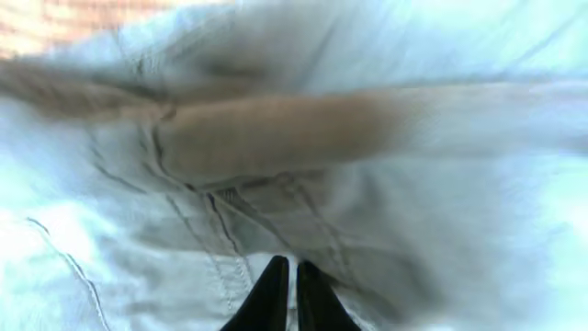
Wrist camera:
range to the spot at pixel <317, 314>	61 mm
viewer distance to the spot at pixel <95, 14>	118 mm
the spot at pixel <16, 55> range from camera	120 mm
estimated 3D distance, the spot at pixel <16, 55> to the spot at pixel <95, 14>	36 mm
real distance the spot at pixel <317, 314> to the spot at pixel <247, 284>	68 mm
